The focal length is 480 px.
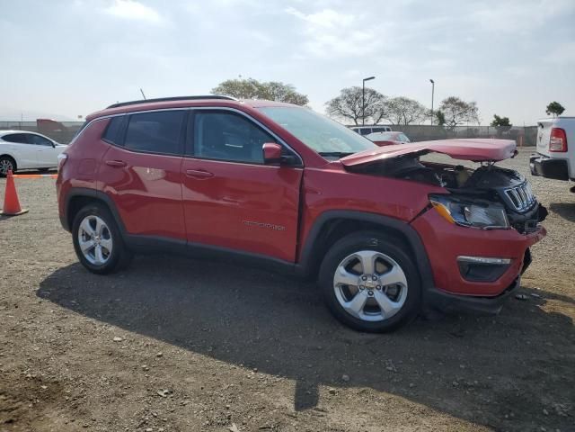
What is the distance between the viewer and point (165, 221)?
14.6 feet

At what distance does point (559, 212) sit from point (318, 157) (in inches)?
236

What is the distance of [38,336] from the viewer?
363cm

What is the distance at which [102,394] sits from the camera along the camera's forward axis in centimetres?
285

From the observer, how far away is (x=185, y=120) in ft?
14.5

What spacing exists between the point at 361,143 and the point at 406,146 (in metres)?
0.90

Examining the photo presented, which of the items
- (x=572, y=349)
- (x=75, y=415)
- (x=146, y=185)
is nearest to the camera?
(x=75, y=415)

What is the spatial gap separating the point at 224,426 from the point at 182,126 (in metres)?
2.77

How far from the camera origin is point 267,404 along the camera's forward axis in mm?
2746

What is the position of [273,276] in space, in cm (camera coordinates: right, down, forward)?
(-14, 63, 492)

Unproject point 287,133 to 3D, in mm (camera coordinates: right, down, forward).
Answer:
(4, -671, 3887)

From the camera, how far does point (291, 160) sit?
147 inches

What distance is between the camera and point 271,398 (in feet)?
9.22

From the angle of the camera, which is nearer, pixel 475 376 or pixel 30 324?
pixel 475 376

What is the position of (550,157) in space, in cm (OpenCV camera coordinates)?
(424, -94, 769)

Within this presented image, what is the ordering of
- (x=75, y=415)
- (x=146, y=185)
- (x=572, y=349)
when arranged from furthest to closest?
(x=146, y=185) > (x=572, y=349) > (x=75, y=415)

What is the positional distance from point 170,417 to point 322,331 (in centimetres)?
139

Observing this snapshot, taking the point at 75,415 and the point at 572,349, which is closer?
the point at 75,415

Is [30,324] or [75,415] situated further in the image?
[30,324]

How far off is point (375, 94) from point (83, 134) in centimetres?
6652

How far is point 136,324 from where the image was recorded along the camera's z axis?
3.84 meters

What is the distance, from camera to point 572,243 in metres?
6.04

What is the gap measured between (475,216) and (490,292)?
1.75 feet
